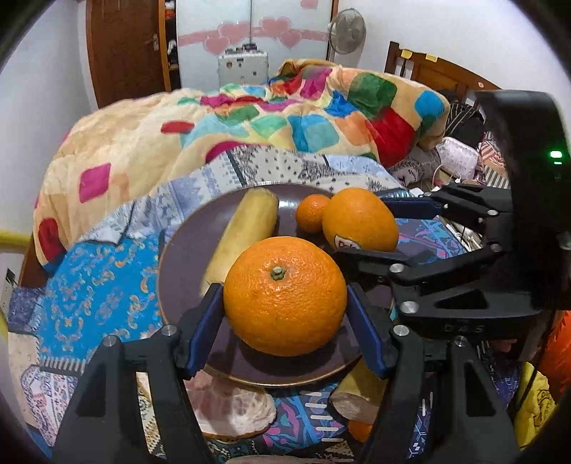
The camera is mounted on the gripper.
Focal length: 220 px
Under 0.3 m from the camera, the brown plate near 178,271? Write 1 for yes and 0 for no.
1
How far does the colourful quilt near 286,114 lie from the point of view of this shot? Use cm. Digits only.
48.4
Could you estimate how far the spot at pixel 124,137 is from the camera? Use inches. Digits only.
15.9
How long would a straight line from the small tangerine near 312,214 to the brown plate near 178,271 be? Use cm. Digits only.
12.2
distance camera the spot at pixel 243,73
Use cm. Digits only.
124.1
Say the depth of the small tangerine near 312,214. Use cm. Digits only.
18.0
